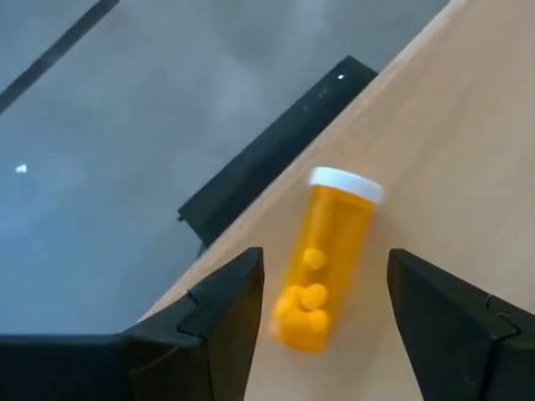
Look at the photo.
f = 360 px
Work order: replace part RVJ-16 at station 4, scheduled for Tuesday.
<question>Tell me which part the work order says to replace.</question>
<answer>The work order says to replace part RVJ-16.</answer>
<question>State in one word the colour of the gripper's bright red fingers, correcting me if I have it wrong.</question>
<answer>Black</answer>
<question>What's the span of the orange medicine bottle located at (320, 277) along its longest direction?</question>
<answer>6.8 cm.</answer>
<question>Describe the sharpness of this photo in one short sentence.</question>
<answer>The photo is somewhat soft and blurry.</answer>
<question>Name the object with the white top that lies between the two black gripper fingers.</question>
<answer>a pill bottle</answer>
